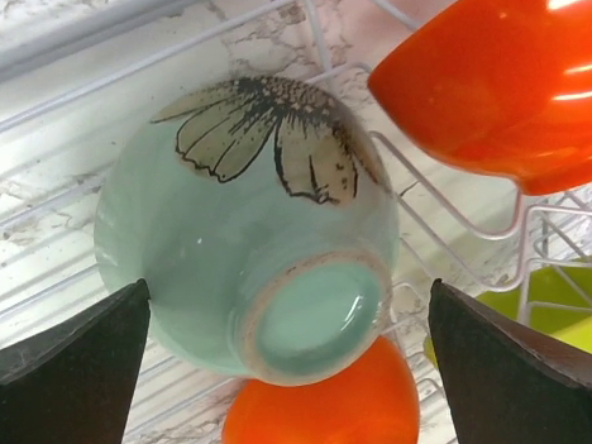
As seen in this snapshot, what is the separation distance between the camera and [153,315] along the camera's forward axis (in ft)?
0.505

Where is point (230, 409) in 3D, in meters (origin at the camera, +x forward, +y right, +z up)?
(0.246, -0.033, -0.094)

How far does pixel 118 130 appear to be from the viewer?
0.189 metres

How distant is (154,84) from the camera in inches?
7.39

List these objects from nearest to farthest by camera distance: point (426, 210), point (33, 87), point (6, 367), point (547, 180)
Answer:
point (6, 367), point (547, 180), point (33, 87), point (426, 210)

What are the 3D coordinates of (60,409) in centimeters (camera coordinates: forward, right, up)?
(9.3, -4.5, -3.6)

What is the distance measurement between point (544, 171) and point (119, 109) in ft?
0.486

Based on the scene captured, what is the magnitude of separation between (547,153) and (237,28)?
121mm

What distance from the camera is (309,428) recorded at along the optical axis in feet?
0.748

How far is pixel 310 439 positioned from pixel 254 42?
0.577 ft

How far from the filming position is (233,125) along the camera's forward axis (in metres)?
0.154

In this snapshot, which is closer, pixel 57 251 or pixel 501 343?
pixel 501 343

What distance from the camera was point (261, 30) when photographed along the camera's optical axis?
7.69 inches

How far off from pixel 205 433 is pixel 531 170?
227mm

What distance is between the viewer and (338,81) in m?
0.219

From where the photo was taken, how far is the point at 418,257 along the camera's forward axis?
28.4cm

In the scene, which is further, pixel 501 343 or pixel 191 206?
pixel 191 206

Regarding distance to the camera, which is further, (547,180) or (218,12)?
(218,12)

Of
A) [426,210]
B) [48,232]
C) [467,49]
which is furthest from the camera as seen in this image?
[426,210]

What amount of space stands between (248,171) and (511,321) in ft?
0.266

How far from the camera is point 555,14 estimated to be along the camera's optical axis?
0.382 ft

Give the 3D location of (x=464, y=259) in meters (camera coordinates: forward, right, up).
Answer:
(0.308, 0.105, -0.024)

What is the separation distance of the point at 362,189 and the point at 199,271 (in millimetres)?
58
